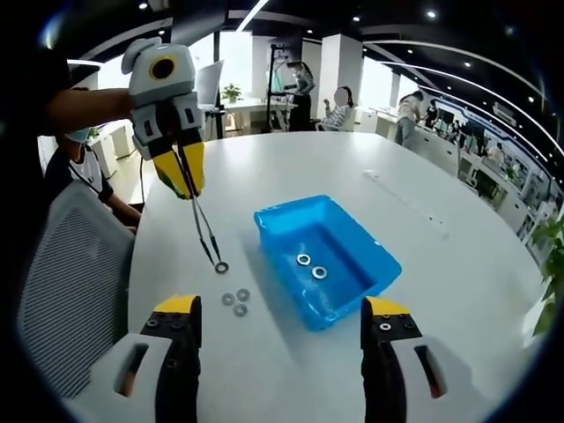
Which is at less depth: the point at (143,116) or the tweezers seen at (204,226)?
the point at (143,116)
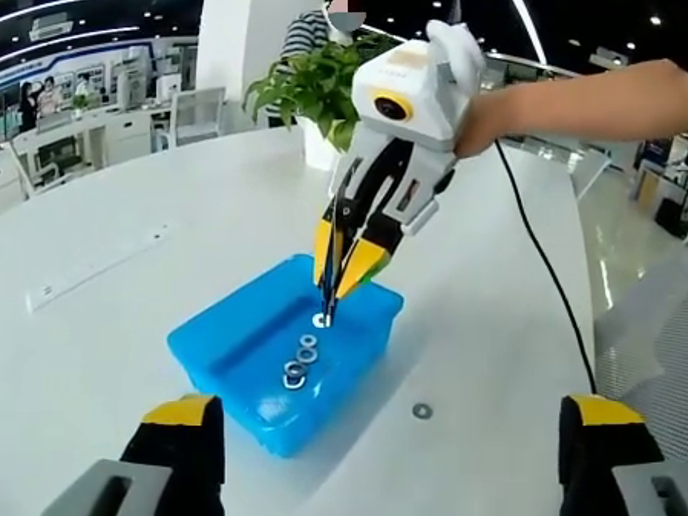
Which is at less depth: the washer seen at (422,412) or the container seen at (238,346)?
the washer
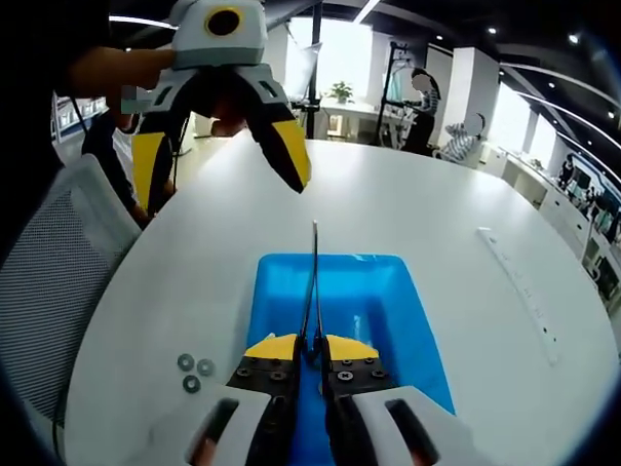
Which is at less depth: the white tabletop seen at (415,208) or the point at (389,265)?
the point at (389,265)
